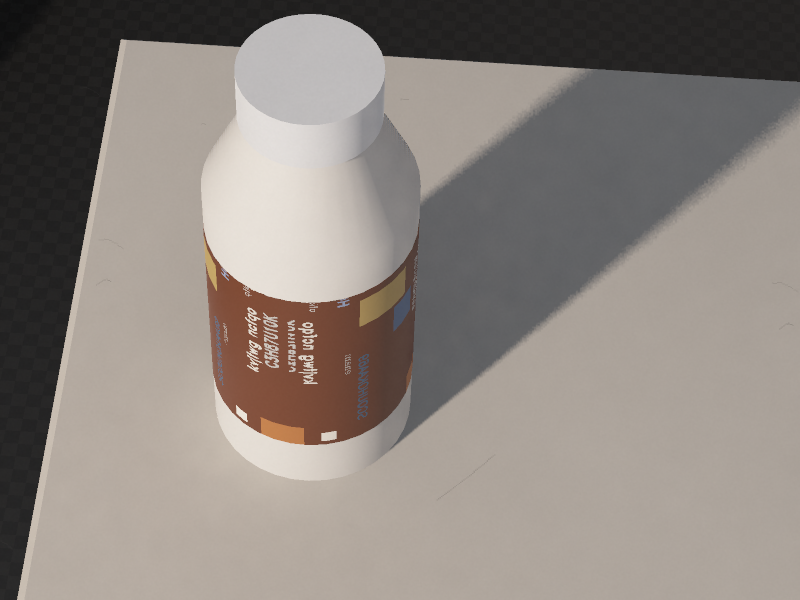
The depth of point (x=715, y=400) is 56.0 cm.
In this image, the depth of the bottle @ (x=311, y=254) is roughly 47.8 cm.
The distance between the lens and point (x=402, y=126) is 61.0 cm.
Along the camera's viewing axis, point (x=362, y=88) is 46.3 cm out.
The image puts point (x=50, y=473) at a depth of 54.3 cm.
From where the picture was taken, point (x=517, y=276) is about 58.1 cm away.
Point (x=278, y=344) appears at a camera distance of 50.2 cm.
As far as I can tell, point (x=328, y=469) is 54.0 cm from the camera.
